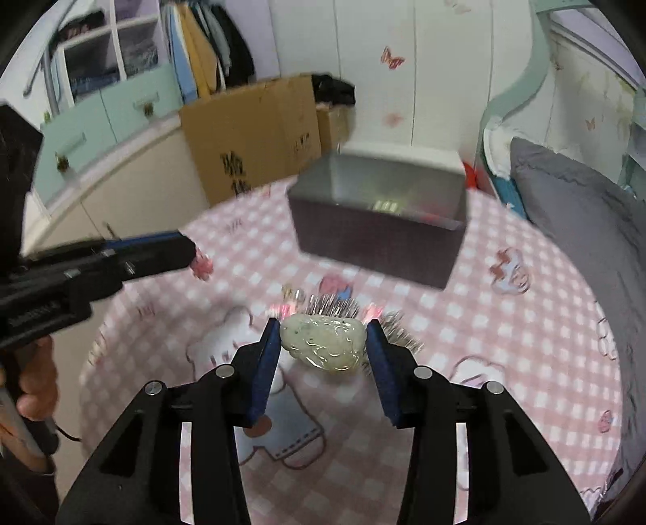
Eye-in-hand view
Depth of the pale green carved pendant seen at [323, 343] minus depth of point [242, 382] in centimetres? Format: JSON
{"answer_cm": 4.0}
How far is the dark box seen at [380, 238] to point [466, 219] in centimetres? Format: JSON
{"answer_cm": 6.5}
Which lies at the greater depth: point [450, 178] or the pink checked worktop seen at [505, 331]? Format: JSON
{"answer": "point [450, 178]"}
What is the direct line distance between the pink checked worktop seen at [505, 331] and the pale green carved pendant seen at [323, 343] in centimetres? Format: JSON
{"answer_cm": 15.0}
